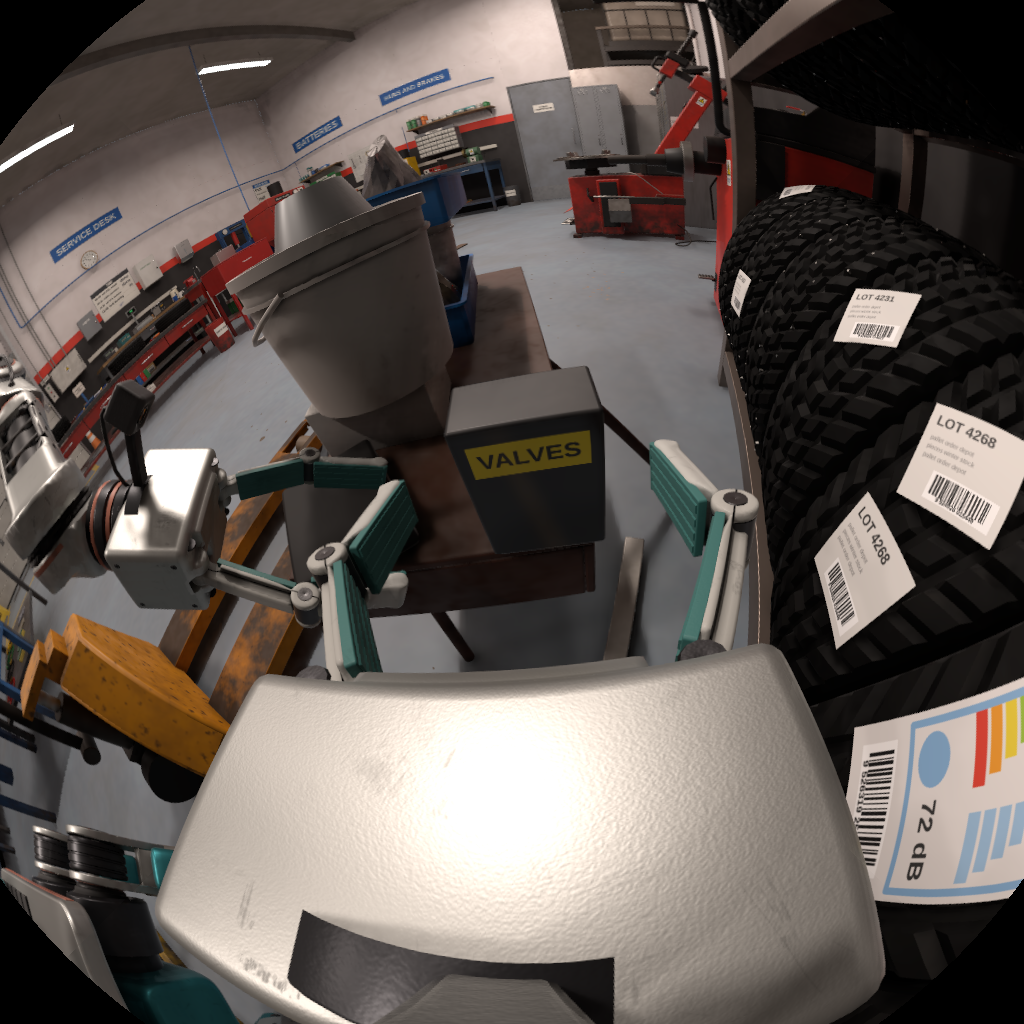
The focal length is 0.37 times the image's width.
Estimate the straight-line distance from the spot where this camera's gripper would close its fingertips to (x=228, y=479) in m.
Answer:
0.22

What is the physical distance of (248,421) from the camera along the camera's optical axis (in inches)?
61.21

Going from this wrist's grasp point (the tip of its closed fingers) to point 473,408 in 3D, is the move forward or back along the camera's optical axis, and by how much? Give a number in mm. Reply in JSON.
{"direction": "forward", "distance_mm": 44}

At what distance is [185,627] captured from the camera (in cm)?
73.9

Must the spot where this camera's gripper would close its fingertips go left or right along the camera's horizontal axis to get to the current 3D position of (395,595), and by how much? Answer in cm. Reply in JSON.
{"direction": "left", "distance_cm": 7.6}

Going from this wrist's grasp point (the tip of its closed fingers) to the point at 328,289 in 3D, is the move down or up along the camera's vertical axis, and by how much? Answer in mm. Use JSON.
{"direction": "up", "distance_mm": 165}

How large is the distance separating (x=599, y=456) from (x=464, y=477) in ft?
0.27

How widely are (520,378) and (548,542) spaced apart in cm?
12.8

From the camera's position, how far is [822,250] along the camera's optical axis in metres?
0.31

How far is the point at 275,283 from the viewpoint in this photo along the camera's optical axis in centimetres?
22.0

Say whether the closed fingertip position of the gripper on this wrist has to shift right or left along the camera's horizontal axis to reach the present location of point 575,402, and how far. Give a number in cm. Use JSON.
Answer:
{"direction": "right", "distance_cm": 2.8}

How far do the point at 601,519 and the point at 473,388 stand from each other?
0.13m

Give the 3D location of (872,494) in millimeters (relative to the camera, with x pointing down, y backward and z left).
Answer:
(-13, -197, -276)

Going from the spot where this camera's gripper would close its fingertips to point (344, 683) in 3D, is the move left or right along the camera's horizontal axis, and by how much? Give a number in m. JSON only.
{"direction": "left", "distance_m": 0.036}

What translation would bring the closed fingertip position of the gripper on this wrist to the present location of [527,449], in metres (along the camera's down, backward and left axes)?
(-0.026, -0.044, -0.002)

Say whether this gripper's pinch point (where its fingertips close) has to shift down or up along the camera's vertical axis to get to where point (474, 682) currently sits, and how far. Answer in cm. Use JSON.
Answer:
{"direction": "down", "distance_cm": 3.8}

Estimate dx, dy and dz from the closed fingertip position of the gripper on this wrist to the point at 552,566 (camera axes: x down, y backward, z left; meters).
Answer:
(0.058, -0.160, -0.029)

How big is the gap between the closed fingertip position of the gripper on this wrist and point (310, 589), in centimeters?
13.1

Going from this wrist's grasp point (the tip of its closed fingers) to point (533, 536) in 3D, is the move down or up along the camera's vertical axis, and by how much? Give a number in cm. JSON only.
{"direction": "down", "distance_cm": 2.8}

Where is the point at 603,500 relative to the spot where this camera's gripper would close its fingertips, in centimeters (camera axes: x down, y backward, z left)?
(0.2, -8.2, -5.6)
